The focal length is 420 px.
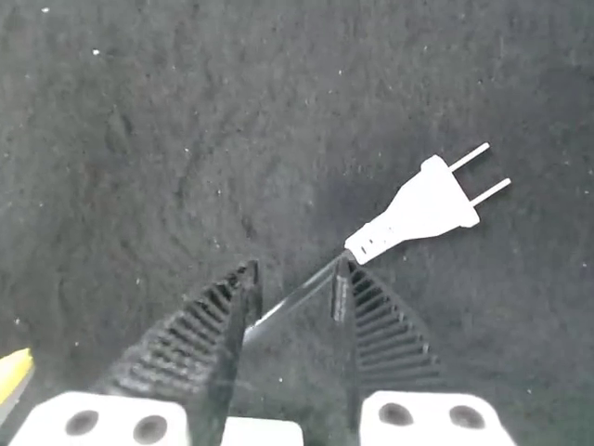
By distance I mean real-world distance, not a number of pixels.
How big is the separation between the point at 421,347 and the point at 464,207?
62mm

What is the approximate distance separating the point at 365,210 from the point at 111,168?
0.10 m

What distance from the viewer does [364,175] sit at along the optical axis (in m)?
0.14

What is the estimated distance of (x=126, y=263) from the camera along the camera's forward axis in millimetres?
166

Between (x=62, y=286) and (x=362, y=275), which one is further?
(x=62, y=286)

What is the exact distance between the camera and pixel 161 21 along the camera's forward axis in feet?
0.48

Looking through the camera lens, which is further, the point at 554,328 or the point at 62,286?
the point at 62,286

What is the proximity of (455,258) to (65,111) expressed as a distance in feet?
0.49

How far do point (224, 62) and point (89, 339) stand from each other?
4.88 inches

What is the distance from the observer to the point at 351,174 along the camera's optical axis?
0.15 m

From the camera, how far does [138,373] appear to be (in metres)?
0.09

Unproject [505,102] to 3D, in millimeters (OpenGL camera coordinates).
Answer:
(68, 36, -134)

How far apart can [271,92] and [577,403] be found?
0.15 m

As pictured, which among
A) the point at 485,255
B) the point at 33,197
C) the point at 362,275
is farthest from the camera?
the point at 33,197

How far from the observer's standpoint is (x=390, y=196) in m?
0.14

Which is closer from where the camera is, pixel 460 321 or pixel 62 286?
pixel 460 321

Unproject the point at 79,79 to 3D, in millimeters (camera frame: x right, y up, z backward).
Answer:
(-77, 50, -154)

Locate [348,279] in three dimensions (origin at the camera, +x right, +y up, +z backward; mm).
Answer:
(16, -18, -122)

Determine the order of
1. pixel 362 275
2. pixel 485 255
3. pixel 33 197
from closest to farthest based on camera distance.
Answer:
pixel 362 275 < pixel 485 255 < pixel 33 197

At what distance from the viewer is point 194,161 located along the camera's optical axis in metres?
0.15

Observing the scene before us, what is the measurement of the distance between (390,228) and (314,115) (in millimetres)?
47

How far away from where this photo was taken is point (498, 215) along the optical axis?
14.1cm

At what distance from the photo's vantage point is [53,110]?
0.16 meters
